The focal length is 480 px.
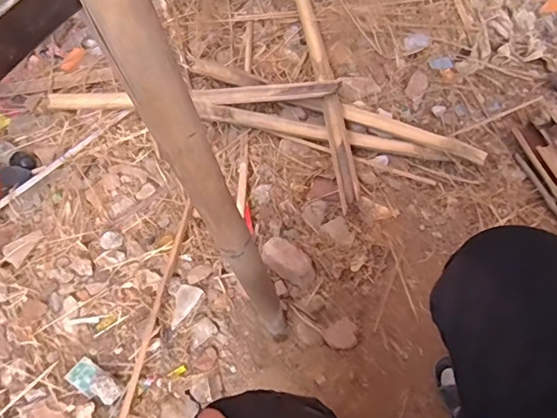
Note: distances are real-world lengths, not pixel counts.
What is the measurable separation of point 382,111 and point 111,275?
688mm

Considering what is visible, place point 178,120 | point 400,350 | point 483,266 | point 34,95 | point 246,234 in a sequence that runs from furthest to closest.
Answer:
point 34,95 → point 400,350 → point 246,234 → point 483,266 → point 178,120

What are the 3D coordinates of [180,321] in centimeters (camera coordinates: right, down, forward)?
(-18.3, 20.6, 93.8)

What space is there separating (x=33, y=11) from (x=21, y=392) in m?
0.856

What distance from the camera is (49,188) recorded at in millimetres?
1112

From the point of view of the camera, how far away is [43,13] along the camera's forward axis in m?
0.247

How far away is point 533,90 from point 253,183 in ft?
2.360

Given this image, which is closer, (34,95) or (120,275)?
(120,275)

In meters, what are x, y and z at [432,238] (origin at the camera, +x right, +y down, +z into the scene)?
(0.312, 0.055, 0.975)

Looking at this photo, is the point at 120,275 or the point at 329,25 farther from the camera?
the point at 329,25

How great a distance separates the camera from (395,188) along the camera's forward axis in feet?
3.315

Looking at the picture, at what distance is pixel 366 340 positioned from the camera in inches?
35.70

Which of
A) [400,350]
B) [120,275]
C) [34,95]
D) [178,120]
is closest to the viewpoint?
[178,120]

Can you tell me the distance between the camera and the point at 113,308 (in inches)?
38.05

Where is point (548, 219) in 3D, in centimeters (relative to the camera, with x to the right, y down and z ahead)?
(54.1, 1.7, 95.9)

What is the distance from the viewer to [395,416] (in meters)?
0.857

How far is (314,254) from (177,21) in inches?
31.75

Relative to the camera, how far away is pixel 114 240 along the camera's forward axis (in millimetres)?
1015

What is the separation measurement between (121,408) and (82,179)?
490 millimetres

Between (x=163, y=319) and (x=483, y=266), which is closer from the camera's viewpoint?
(x=483, y=266)

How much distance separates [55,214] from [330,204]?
60.1cm

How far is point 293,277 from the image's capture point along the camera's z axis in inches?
36.82

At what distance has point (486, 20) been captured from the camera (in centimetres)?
122.2
